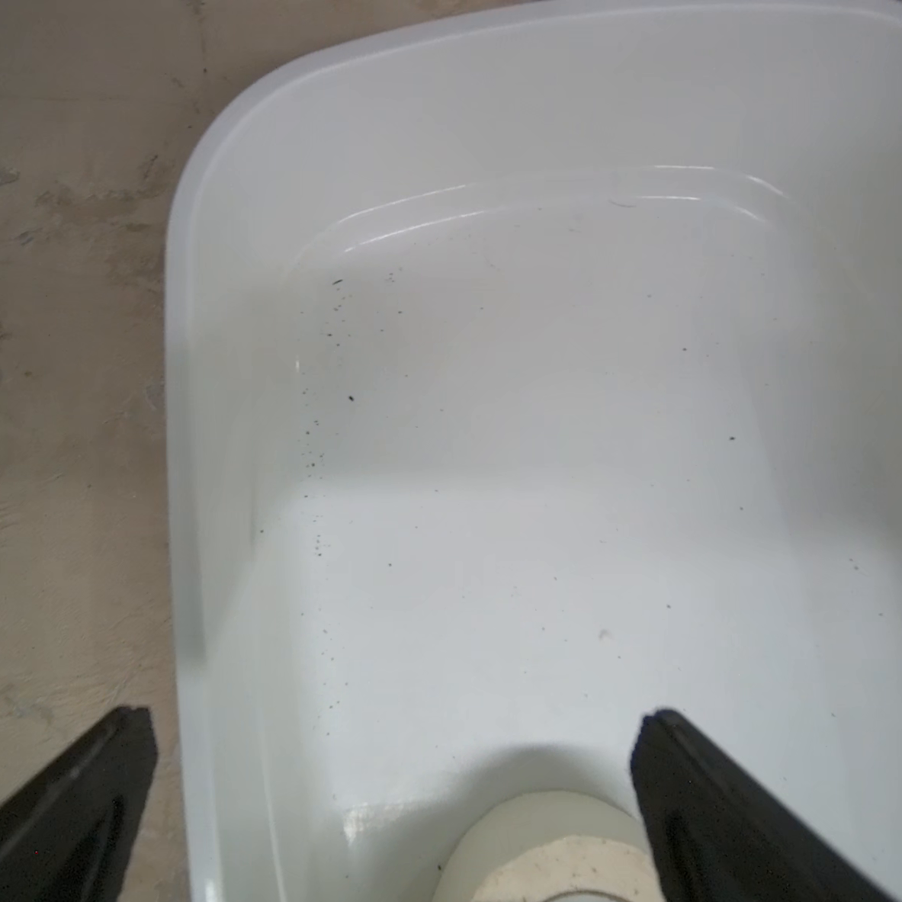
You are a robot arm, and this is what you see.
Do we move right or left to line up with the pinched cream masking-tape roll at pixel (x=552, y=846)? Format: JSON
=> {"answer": "right"}
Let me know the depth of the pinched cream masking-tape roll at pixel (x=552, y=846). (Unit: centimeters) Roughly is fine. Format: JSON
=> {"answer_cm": 19}
